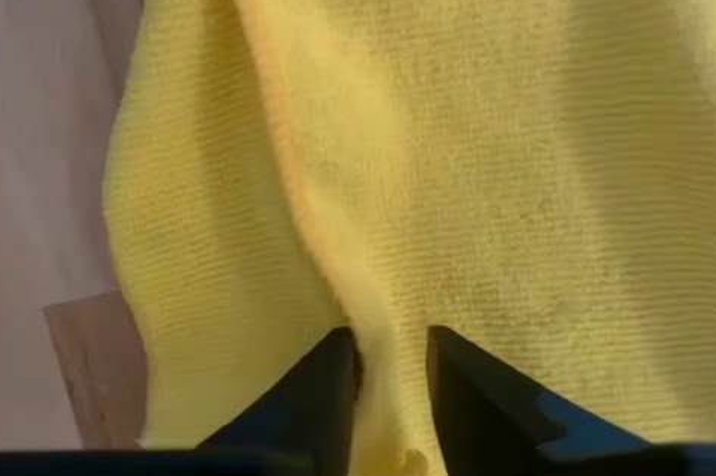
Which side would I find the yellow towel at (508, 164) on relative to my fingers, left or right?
Right, judging by the image.
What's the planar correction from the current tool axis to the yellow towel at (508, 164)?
The gripper should go 0.027 metres right and 0.038 metres up.
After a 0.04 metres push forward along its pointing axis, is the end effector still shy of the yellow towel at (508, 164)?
No.
